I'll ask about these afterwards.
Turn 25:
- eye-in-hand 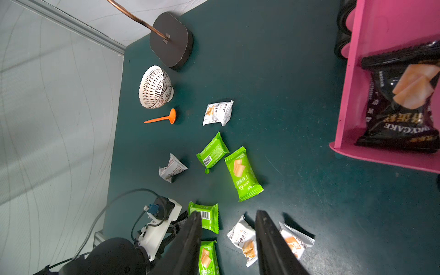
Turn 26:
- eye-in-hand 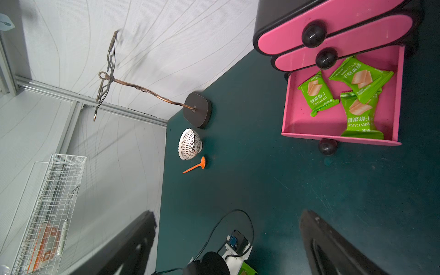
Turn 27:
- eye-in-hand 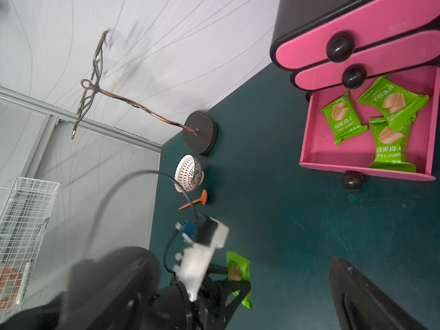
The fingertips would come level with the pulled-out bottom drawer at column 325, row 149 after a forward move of ten inches.
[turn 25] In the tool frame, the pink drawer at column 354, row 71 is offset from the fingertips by five inches to the right, three inches up and three inches forward.
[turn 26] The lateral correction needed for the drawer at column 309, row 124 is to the right.
